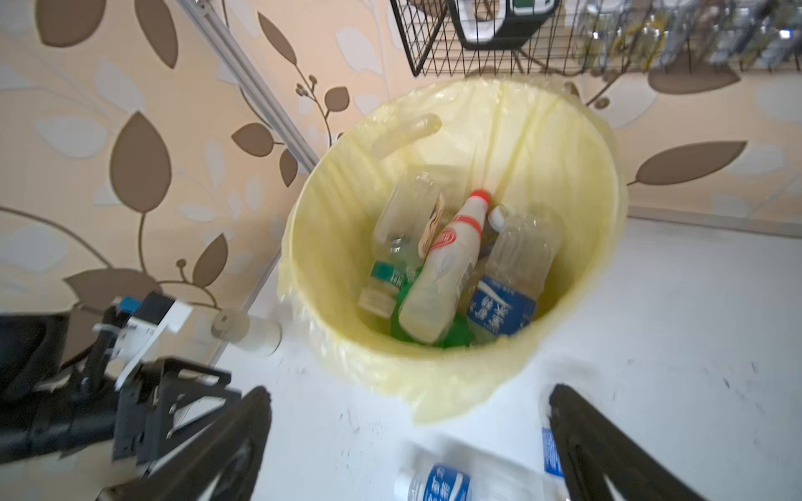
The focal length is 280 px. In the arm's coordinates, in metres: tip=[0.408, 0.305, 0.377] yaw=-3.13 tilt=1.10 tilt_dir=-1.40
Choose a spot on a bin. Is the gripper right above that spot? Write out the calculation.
Bin: at (508, 136)
Spot straight below the gripper: (490, 445)
Offset right in the picture ≈ 0.077 m
Offset up in the picture ≈ 0.249 m
Picture right, in the arm's axes = (cos(yaw), sin(yaw)) = (cos(-3.13), sin(-3.13)) = (-1.000, -0.012)
Picture up, in the arm's axes = (-sin(yaw), cos(yaw)) = (0.012, -1.000)
Move = offset right · picture right + offset up · picture up = 0.077 · (-1.000, -0.012) + 0.249 · (0.012, -1.000) = (-0.074, -0.250) m
Goal = tip + move = (0.408, 0.305) + (-0.074, -0.250) = (0.334, 0.055) m
Length of the move = √((-0.074)² + (-0.250)²) = 0.261 m
Lined up (within 0.02 m)? 0.261 ≥ 0.02, so no
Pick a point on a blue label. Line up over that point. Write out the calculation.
Blue label: at (447, 484)
Spot straight below the gripper: (490, 445)
Offset right in the picture ≈ -0.052 m
Offset up in the picture ≈ -0.037 m
Picture right, in the arm's axes = (cos(yaw), sin(yaw)) = (cos(-3.13), sin(-3.13)) = (-1.000, -0.012)
Picture up, in the arm's axes = (-sin(yaw), cos(yaw)) = (0.012, -1.000)
Move = offset right · picture right + offset up · picture up = -0.052 · (-1.000, -0.012) + (-0.037) · (0.012, -1.000) = (0.052, 0.038) m
Goal = tip + move = (0.408, 0.305) + (0.052, 0.038) = (0.460, 0.343) m
Length of the move = √(0.052² + 0.038²) = 0.064 m
Already lined up (within 0.02 m)? 0.064 ≥ 0.02, so no
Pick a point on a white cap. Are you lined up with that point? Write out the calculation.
White cap: at (405, 477)
Spot straight below the gripper: (490, 445)
Offset right in the picture ≈ -0.117 m
Offset up in the picture ≈ -0.034 m
Picture right, in the arm's axes = (cos(yaw), sin(yaw)) = (cos(-3.13), sin(-3.13)) = (-1.000, -0.012)
Picture up, in the arm's axes = (-sin(yaw), cos(yaw)) = (0.012, -1.000)
Move = offset right · picture right + offset up · picture up = -0.117 · (-1.000, -0.012) + (-0.034) · (0.012, -1.000) = (0.117, 0.035) m
Goal = tip + move = (0.408, 0.305) + (0.117, 0.035) = (0.525, 0.340) m
Length of the move = √(0.117² + 0.035²) = 0.122 m
Lined up (within 0.02 m)? 0.122 ≥ 0.02, so no
